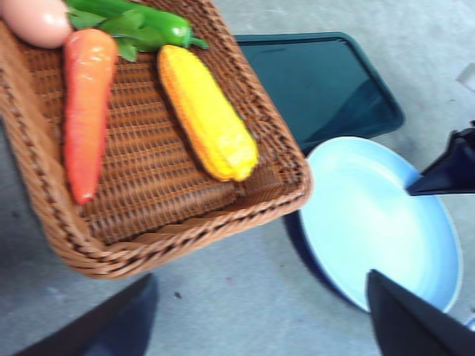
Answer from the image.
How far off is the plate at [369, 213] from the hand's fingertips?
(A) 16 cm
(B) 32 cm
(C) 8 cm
(B)
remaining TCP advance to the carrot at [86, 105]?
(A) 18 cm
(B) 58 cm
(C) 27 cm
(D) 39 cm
(A)
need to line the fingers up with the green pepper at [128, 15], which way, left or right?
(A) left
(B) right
(A)
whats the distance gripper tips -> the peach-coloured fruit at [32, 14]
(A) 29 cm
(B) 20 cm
(A)
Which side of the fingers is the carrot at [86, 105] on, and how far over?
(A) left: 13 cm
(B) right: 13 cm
(A)
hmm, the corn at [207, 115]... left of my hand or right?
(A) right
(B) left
(B)
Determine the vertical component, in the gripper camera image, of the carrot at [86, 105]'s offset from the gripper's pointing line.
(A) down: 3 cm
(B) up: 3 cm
(B)
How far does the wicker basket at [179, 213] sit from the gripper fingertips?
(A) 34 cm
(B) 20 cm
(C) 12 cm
(B)
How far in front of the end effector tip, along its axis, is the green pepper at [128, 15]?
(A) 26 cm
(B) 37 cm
(A)
